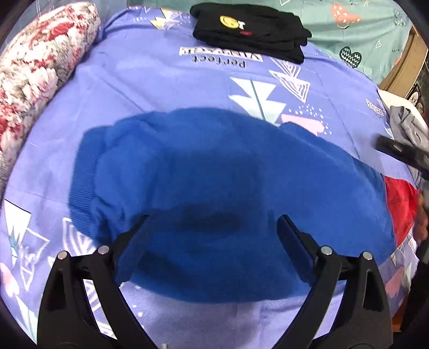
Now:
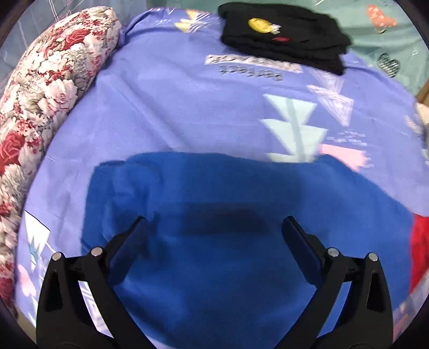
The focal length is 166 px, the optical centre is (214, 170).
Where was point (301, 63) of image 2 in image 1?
[263, 53]
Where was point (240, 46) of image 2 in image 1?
[210, 39]
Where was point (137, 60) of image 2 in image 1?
[116, 52]
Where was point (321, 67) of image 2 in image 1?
[281, 56]
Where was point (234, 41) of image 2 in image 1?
[206, 34]
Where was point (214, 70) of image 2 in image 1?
[188, 60]
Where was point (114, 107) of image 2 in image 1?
[97, 91]
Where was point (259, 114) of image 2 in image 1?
[228, 92]
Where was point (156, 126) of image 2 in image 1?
[139, 103]
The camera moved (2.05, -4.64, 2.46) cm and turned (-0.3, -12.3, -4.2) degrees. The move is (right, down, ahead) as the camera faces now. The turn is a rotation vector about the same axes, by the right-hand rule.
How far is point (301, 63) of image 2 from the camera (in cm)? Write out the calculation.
Match in image 1: (263, 53)
Lens distortion: too large to triangulate
Estimated depth ≈ 23.0 cm
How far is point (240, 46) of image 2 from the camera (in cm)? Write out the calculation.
Match in image 1: (210, 39)
Lens distortion: too large to triangulate
Estimated depth ≈ 22.1 cm
